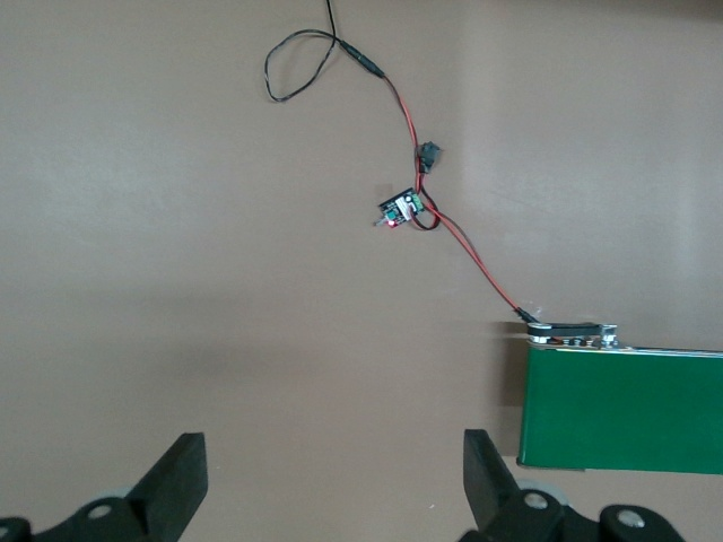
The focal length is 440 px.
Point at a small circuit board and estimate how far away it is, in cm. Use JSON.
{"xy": [400, 208], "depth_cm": 56.4}
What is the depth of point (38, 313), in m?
0.58
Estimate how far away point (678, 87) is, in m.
0.56
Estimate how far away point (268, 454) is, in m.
0.61
